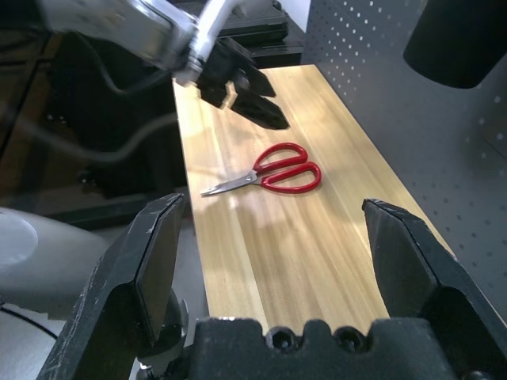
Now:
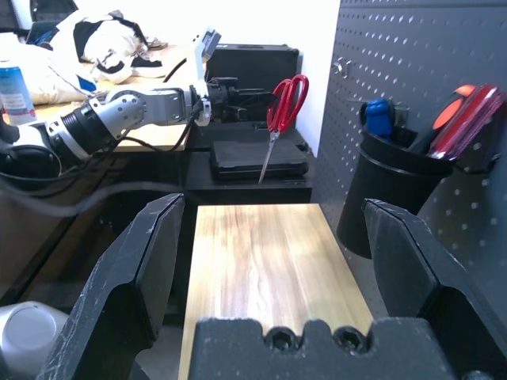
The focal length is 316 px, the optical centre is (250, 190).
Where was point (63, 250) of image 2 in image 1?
[14, 159]
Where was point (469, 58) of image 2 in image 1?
out of view
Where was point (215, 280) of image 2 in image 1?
[217, 159]
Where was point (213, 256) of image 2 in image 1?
[207, 133]
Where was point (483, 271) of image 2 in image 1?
out of view
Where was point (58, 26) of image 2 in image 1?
out of view
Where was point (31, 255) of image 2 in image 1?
out of view
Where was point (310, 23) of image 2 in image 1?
out of view
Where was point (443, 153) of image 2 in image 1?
out of view
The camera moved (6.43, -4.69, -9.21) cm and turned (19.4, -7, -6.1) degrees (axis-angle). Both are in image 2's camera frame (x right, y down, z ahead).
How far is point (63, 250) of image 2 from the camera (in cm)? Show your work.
Same point in image 1: (14, 159)
Lens distortion: small
Without the rotation = (14, 159) rotated by (-19.4, 7, 6.1) degrees = (66, 244)
Disparity in y = 244 - 250 = -6 px, too small to triangulate
Depth by eye ≈ 139.8 cm
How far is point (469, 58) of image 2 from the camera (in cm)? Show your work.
Same point in image 1: out of view, so can't triangulate
Depth by eye ≈ 29.0 cm
